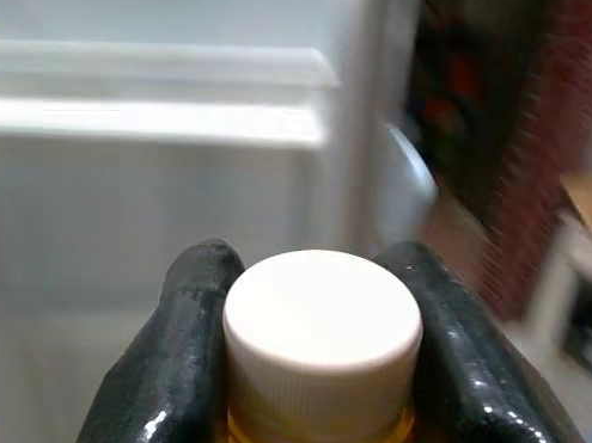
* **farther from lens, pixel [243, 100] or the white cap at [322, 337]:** Pixel [243, 100]
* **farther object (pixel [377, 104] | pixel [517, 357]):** Pixel [377, 104]
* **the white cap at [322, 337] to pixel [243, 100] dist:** 31.7 centimetres
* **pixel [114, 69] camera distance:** 34.3 centimetres
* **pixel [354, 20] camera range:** 35.4 centimetres
